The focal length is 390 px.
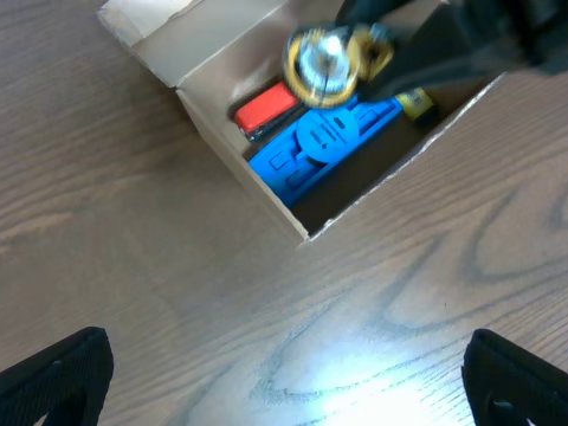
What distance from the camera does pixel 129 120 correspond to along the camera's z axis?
0.36m

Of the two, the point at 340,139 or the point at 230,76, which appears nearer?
the point at 230,76

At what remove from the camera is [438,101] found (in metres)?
0.35

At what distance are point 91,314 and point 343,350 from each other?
0.22 metres

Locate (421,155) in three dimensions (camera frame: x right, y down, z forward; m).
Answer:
(0.129, -0.054, 0.361)

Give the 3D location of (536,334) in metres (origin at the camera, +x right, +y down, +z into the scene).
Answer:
(0.226, 0.108, 0.340)

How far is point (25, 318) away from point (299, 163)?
10.73 inches

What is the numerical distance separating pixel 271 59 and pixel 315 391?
28.0 cm

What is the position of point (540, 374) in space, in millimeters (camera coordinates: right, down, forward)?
(47, 30, 70)

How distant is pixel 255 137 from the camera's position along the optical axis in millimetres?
345

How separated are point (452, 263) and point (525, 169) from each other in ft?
0.38

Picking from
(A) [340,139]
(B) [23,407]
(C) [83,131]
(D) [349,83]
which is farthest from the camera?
(C) [83,131]

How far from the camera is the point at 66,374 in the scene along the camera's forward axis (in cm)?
7.7

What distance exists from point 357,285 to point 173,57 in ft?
0.79

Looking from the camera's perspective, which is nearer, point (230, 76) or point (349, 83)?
point (349, 83)

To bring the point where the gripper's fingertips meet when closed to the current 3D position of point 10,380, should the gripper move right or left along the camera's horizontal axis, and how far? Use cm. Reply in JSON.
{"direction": "left", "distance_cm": 4.7}

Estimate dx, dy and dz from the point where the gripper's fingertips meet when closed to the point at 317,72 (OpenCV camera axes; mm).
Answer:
(18, -105, 98)

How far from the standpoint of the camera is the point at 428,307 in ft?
1.12

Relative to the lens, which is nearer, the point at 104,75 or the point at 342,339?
the point at 342,339

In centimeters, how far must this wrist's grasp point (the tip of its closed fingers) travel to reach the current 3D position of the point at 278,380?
25.7

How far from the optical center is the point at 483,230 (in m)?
0.35

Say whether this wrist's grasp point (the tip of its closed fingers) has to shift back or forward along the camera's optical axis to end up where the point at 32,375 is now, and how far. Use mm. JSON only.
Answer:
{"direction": "back", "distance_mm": 27}

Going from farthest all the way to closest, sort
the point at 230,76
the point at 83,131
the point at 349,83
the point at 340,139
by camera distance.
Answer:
the point at 83,131 → the point at 340,139 → the point at 230,76 → the point at 349,83

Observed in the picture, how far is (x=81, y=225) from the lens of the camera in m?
0.34

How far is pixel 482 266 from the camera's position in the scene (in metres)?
0.35

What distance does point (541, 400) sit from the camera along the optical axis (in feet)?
0.22

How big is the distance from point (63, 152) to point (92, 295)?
0.13 m
